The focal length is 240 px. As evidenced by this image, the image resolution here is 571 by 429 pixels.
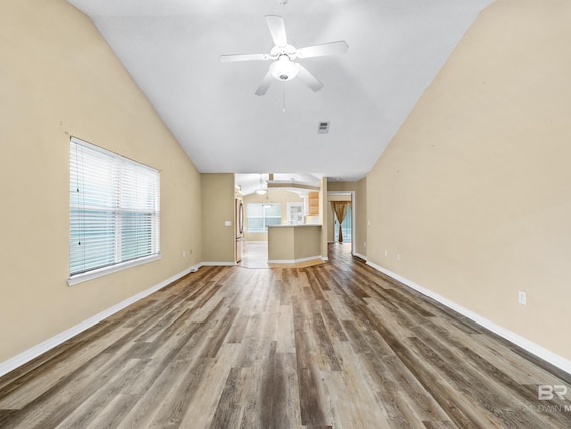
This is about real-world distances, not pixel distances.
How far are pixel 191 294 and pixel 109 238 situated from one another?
4.68 ft

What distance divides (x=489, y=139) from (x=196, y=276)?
5.13 m

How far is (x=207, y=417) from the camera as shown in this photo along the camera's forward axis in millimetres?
1478

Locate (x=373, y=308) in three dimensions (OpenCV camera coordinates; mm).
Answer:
(1160, 1244, 3232)

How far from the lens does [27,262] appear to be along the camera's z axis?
2.09 metres

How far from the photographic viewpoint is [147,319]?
9.47 ft

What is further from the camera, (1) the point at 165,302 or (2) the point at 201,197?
(2) the point at 201,197

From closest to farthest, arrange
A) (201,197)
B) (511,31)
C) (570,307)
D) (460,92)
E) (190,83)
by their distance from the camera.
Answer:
(570,307), (511,31), (460,92), (190,83), (201,197)

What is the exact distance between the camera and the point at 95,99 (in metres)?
2.84

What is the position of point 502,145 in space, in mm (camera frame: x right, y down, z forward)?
(2195, -701, 2499)

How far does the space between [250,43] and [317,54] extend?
4.32ft

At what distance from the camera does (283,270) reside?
571 cm

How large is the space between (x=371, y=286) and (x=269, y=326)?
2.28 metres

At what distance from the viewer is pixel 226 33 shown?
9.71 ft

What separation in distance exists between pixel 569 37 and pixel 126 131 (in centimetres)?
467

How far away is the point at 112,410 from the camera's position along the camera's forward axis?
5.02ft

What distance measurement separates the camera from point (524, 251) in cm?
229

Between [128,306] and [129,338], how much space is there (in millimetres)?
995

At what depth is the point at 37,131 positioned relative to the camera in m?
2.18

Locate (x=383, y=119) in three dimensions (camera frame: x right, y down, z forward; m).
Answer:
(1.73, -1.68, 4.34)

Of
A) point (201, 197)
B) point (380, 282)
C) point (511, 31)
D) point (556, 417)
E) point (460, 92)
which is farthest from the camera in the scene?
point (201, 197)

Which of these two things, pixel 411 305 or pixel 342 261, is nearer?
pixel 411 305

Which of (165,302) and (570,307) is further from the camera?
(165,302)
